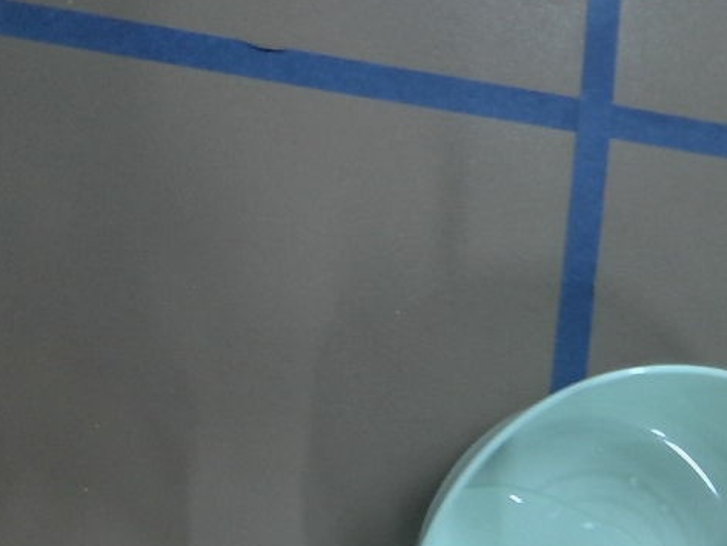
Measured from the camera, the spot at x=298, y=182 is 19cm away.
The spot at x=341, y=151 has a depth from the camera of 19cm.
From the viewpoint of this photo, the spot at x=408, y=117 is 20cm away.
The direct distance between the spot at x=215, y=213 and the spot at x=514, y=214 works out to 8cm.
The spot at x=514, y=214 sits 20cm from the camera.
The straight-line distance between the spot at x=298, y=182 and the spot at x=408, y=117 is 4cm.
